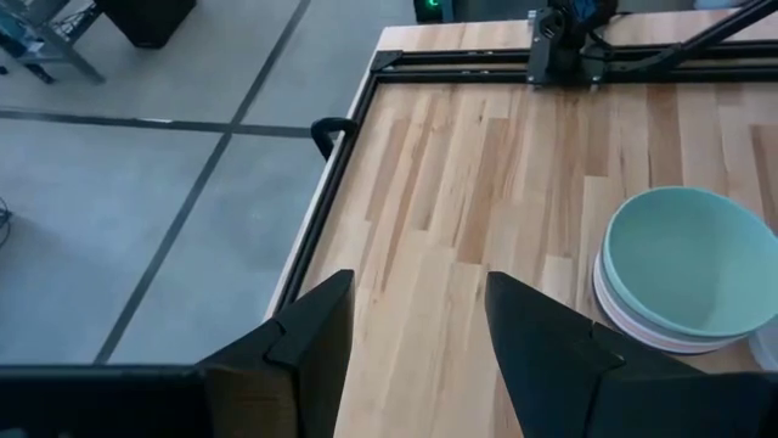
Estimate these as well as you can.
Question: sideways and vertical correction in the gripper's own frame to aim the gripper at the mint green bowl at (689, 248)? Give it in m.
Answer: right: 0.311 m, down: 0.115 m

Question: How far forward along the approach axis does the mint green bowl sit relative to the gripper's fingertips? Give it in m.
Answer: about 0.291 m

